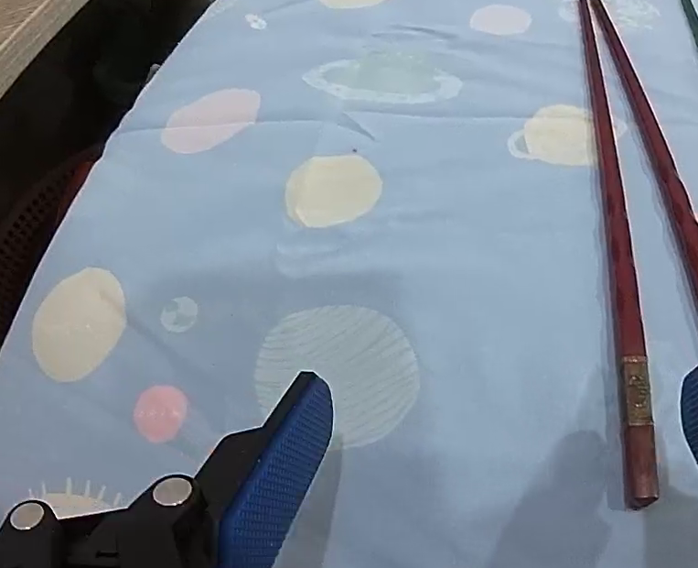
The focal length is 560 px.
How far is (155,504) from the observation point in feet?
0.261

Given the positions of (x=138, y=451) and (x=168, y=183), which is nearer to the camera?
(x=138, y=451)

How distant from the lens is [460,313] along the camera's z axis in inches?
6.33

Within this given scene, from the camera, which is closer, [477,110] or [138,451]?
[138,451]

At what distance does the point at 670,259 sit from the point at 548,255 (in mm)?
39

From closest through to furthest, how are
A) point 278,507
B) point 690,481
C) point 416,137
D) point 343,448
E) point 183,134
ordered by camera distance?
point 278,507
point 690,481
point 343,448
point 416,137
point 183,134

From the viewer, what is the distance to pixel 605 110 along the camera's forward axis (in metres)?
0.191

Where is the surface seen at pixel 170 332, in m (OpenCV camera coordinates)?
(-0.061, 0.017, 0.182)

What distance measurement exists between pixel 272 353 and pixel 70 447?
80 millimetres

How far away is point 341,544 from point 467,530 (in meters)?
0.032

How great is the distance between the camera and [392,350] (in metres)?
0.160

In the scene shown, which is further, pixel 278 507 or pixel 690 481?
pixel 690 481

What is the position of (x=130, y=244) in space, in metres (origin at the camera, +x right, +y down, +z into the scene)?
(-0.087, -0.013, 0.210)

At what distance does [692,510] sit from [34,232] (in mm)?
627

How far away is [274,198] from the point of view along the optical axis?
0.672 ft

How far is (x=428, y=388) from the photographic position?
0.494ft

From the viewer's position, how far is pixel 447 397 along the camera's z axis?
0.148 m

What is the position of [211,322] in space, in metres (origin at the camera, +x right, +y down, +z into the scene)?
(-0.045, 0.013, 0.180)

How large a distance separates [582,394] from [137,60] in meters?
0.631

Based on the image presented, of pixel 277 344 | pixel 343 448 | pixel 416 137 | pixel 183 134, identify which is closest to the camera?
pixel 343 448

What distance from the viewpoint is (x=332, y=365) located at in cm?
16.2

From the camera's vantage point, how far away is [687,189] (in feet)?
0.535
